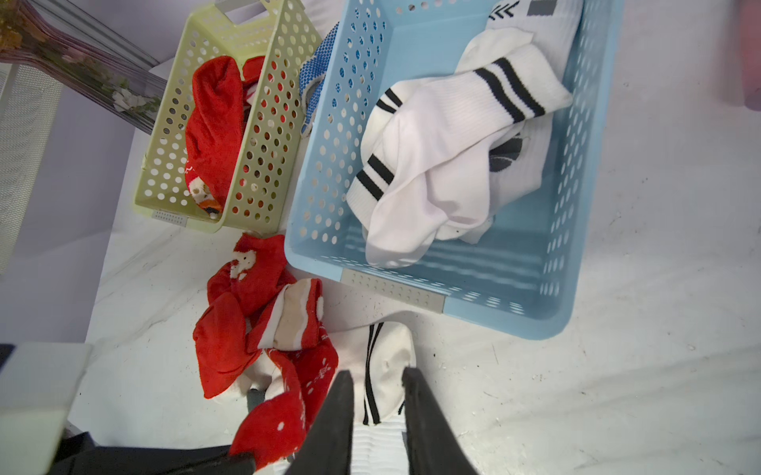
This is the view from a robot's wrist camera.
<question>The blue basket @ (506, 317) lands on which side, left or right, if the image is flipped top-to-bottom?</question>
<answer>right</answer>
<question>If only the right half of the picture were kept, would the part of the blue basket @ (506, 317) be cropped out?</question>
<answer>no</answer>
